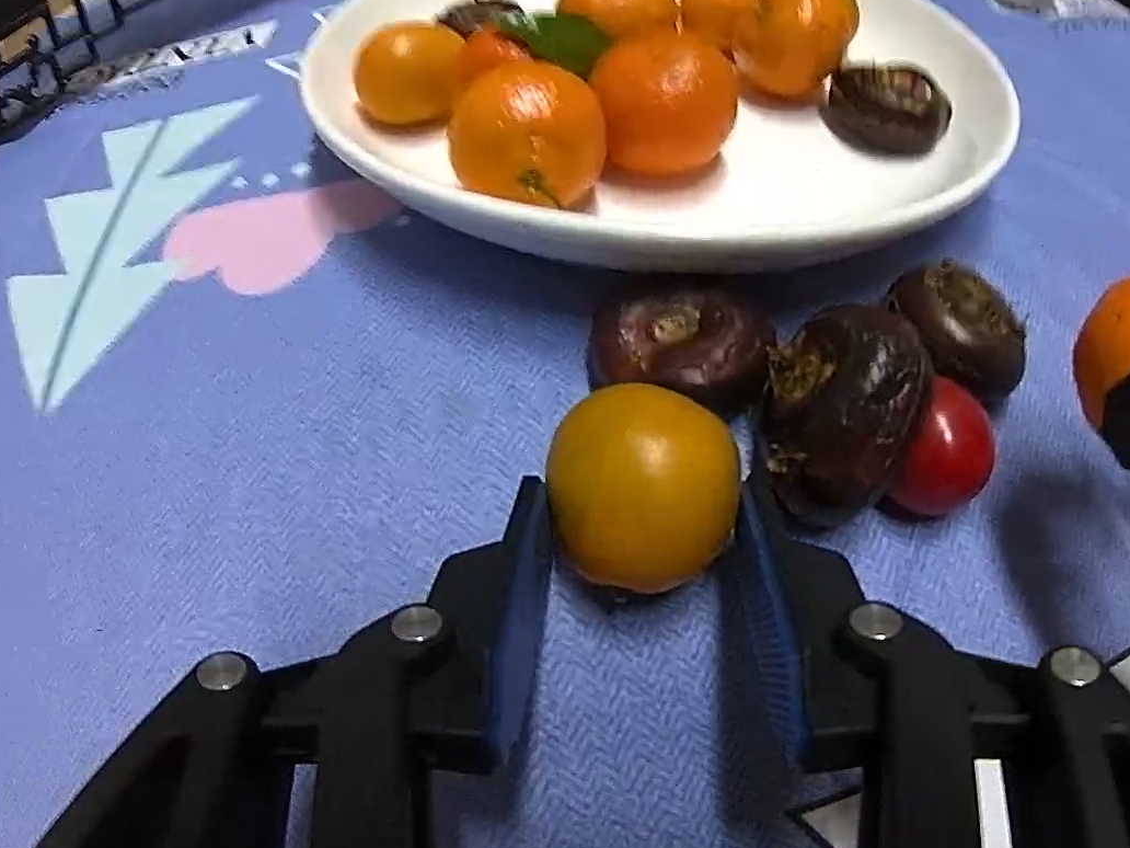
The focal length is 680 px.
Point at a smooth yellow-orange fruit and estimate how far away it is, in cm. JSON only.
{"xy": [644, 484], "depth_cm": 10.4}
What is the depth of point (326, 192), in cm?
20.2
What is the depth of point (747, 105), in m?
0.232
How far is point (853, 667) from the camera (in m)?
0.072
